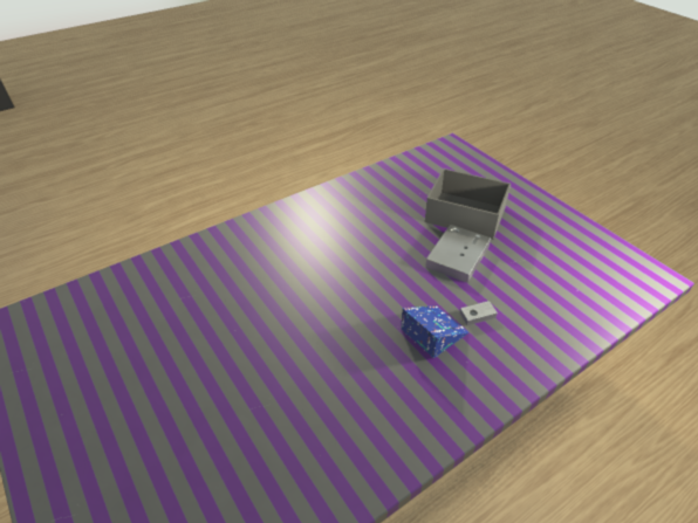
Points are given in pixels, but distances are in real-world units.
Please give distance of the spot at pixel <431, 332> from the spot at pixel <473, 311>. 14 cm
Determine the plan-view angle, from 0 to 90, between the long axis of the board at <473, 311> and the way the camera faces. 74 degrees
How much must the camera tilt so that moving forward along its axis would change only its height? 47 degrees
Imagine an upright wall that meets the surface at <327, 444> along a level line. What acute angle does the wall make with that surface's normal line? 0 degrees
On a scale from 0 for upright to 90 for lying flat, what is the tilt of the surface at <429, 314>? 58 degrees
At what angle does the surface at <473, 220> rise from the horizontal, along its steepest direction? 90 degrees
